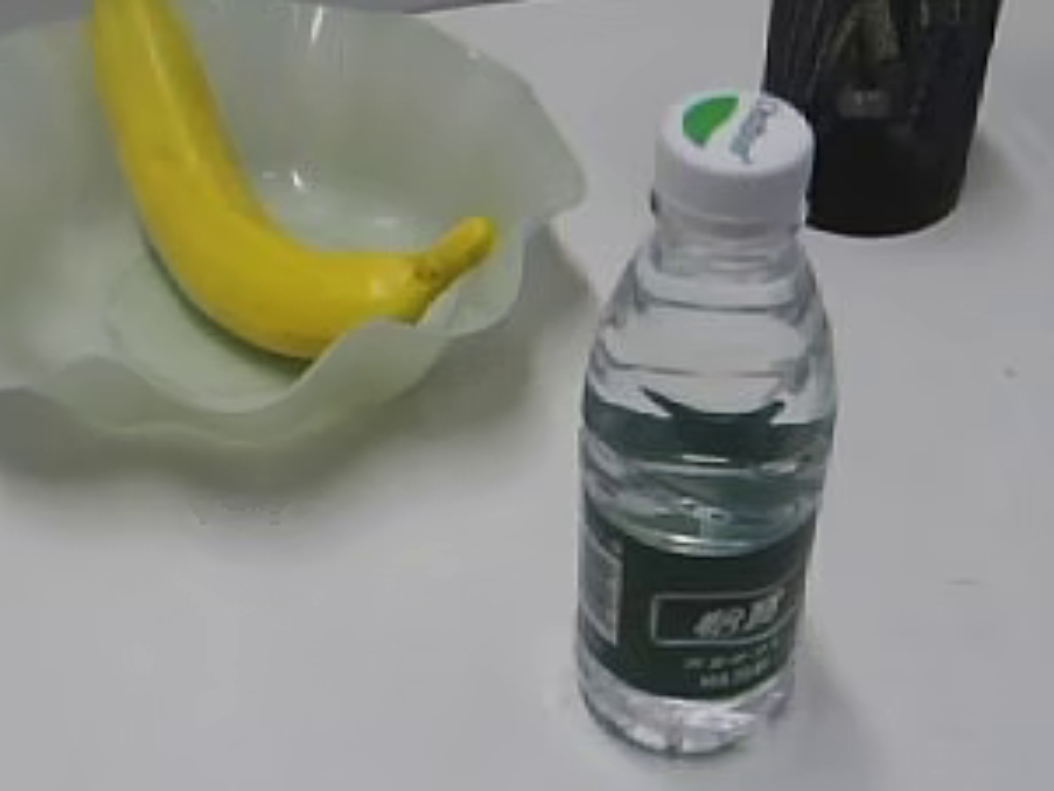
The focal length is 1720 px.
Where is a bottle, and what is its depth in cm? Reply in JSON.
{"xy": [709, 453], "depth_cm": 37.4}
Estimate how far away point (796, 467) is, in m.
0.38
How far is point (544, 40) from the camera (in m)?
0.70
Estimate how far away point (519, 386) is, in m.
0.55
